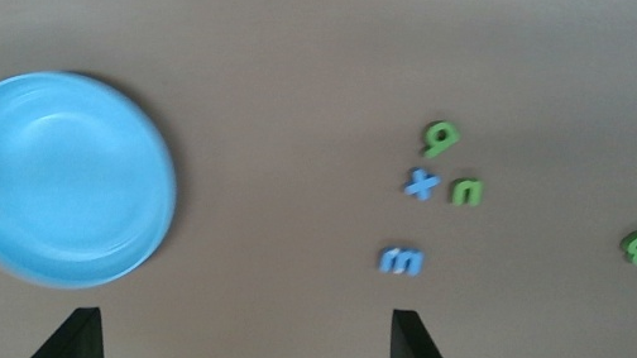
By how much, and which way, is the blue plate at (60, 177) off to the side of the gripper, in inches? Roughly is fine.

It comes to 7 inches to the left.

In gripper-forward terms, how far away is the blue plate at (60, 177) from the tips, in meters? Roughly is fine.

0.28 meters in the pointing direction.

